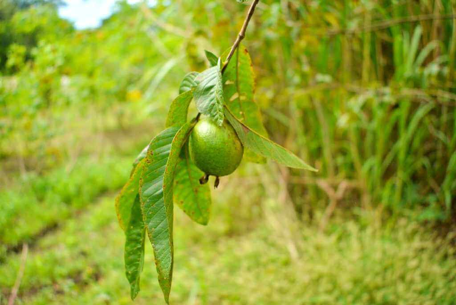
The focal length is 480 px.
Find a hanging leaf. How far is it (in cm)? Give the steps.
Position in the image: (162, 198)
Edges: (165, 130), (166, 302)
Apparent span = √((166 − 165)² + (302 − 130)²) = 172 px
Physical span ≈ 13.0 cm
Depth = focal length × physical span ÷ apparent span = 480 × 13.0 ÷ 172 = 36.3 cm
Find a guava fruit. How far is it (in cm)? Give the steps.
Position in the image: (214, 148)
Edges: (201, 118), (227, 174)
Apparent span = √((227 − 201)² + (174 − 118)²) = 62 px
Physical span ≈ 4.9 cm
Depth = focal length × physical span ÷ apparent span = 480 × 4.9 ÷ 62 = 37.9 cm
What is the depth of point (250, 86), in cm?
45.5
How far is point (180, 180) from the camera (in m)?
0.44
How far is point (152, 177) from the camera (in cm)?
37.4
